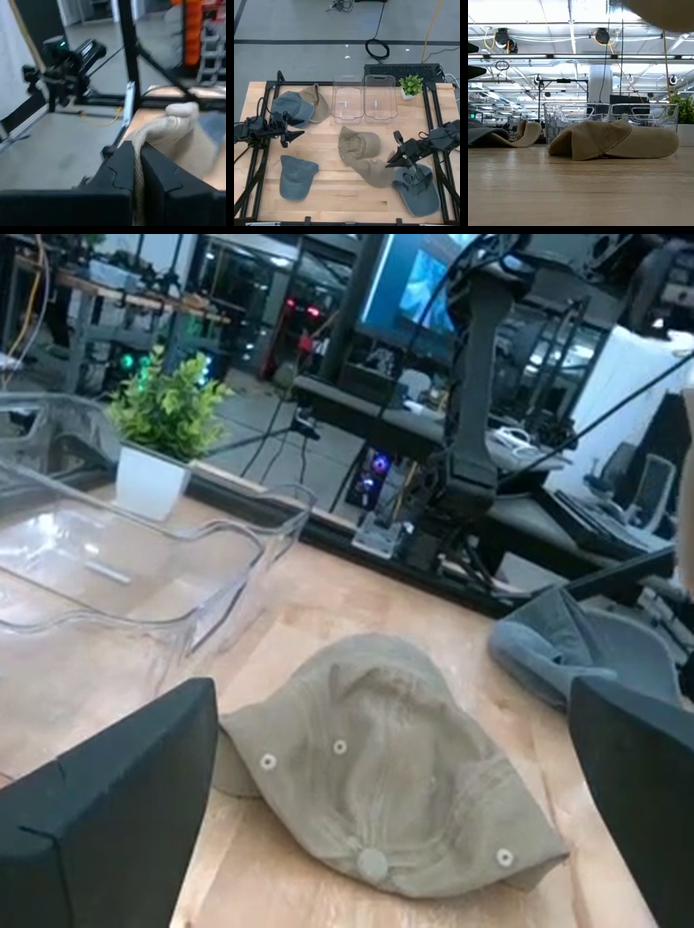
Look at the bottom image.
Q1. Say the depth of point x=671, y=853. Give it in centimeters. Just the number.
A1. 8.0

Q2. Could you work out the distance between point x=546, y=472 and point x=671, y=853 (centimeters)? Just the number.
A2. 137.3

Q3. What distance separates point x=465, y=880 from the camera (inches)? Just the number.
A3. 12.1

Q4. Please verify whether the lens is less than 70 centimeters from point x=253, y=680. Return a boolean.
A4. True

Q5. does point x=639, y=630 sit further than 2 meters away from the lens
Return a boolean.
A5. False

